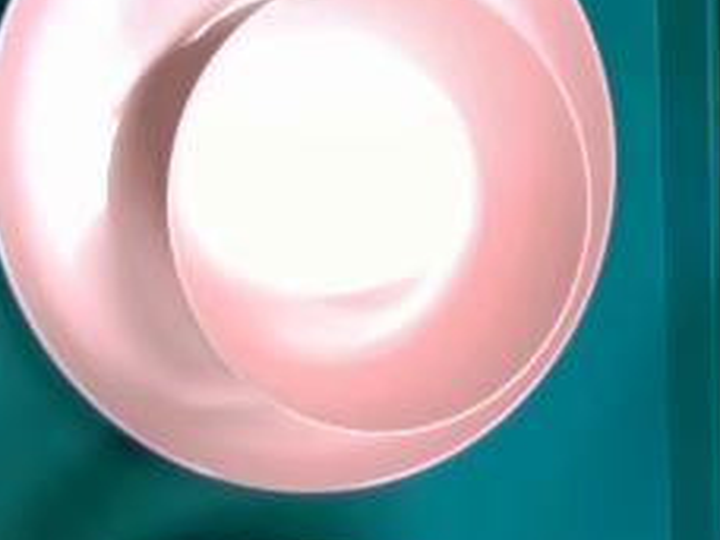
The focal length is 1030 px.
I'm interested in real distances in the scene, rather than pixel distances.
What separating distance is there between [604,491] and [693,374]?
54 mm

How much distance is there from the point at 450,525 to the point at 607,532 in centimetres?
6.7

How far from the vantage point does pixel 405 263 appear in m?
0.32

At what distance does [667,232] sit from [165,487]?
19.4cm

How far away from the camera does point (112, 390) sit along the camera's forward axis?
276 millimetres

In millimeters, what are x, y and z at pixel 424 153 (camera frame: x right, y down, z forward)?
(21, -35, 319)

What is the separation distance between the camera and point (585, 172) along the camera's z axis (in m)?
0.29

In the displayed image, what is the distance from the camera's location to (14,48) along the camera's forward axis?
263 millimetres

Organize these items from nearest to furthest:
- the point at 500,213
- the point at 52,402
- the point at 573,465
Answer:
the point at 52,402
the point at 500,213
the point at 573,465

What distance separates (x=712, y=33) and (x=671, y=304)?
0.319ft

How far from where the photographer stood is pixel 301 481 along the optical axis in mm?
296

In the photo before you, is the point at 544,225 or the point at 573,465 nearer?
the point at 544,225

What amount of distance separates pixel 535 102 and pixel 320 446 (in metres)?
0.12

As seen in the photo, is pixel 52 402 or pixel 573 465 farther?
pixel 573 465

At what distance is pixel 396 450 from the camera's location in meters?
0.31

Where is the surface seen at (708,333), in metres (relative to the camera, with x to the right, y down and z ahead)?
(0.128, 0.023, 0.363)

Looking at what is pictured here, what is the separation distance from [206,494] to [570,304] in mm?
120

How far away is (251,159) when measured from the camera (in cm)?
29.7

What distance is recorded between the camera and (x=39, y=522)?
29.0 cm

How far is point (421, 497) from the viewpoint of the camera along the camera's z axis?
1.098 ft

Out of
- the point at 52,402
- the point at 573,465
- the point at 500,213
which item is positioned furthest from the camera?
the point at 573,465

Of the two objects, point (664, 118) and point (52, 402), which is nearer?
point (52, 402)

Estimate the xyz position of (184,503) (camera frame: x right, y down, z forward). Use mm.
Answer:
(-50, 68, 305)
